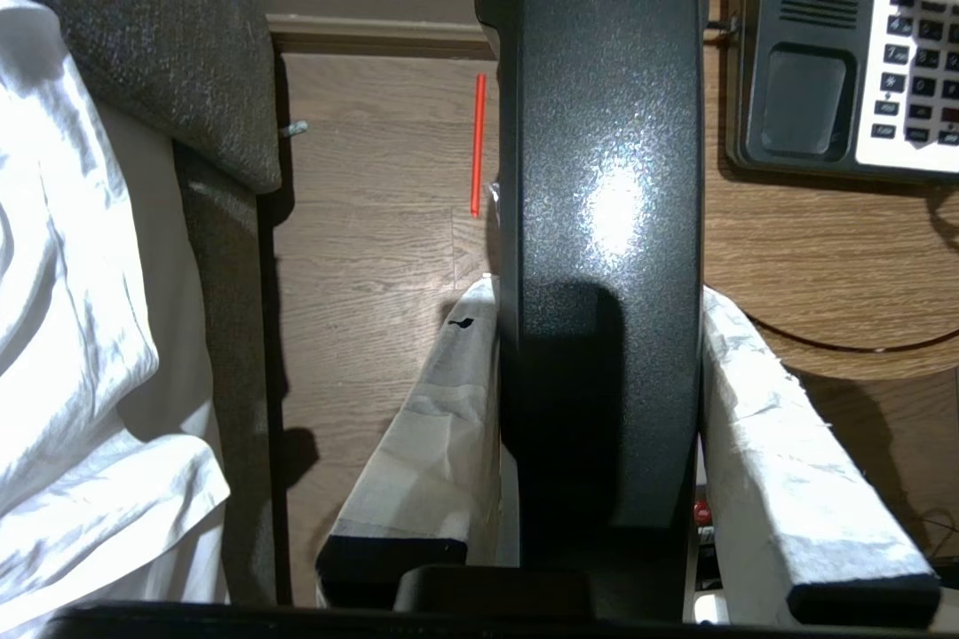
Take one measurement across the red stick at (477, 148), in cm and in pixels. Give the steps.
Actual size ≈ 24.0 cm
Opposite edges: (474, 217), (481, 74)
Size in pixels = √((481 - 474)² + (217 - 74)²) = 143 px
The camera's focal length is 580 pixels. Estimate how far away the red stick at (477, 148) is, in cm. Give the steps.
Depth = focal length × actual size / size in pixels = 580 × 24.0 / 143 = 97.3 cm
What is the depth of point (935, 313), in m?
0.38
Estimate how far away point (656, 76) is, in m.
0.09
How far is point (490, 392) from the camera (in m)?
0.08
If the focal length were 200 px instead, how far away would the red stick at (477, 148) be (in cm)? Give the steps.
Depth = focal length × actual size / size in pixels = 200 × 24.0 / 143 = 33.6 cm
